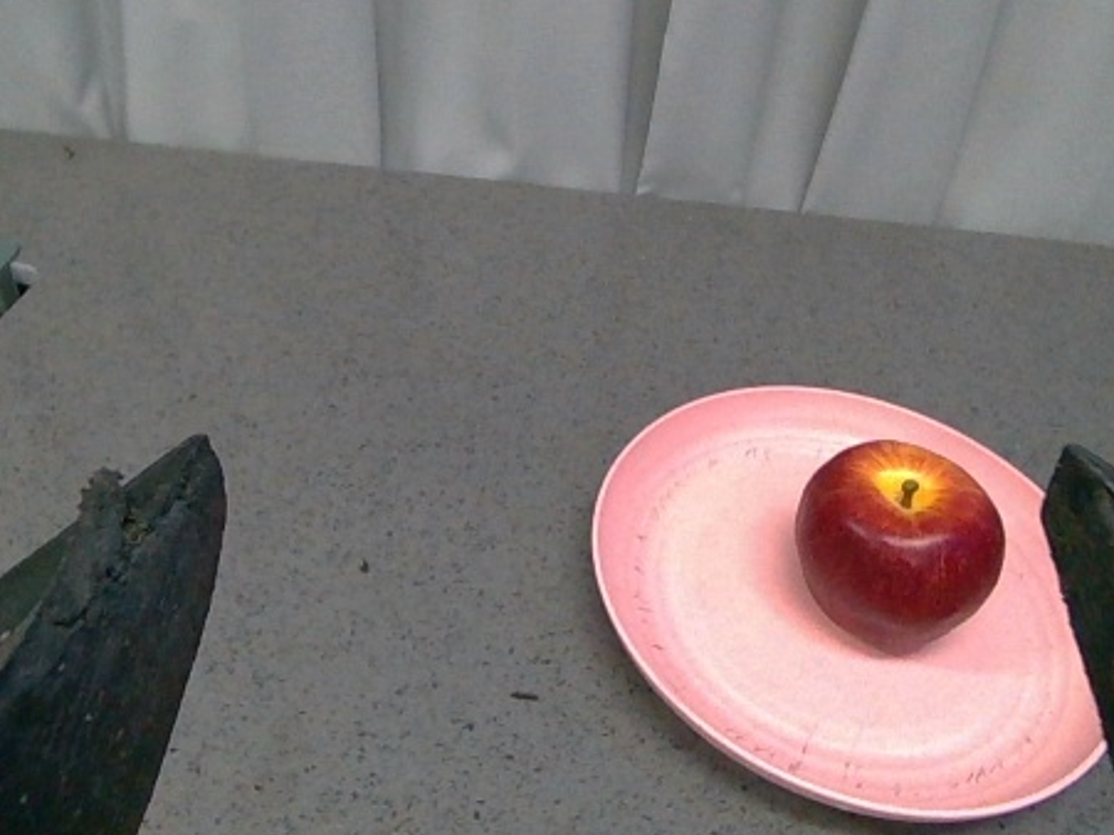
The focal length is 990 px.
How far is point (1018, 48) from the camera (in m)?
0.672
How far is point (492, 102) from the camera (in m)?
0.738
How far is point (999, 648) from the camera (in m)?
0.416
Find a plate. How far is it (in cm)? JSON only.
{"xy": [976, 725], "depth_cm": 38.9}
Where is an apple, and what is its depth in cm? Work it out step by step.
Position in the image: (900, 539)
Edges: (825, 612), (964, 472)
Size in the image = √((964 - 825)² + (612 - 472)²) = 197 px
Real size ≈ 8.1 cm
Depth = focal length × real size / size in the image = 990 × 8.1 / 197 = 40.7 cm
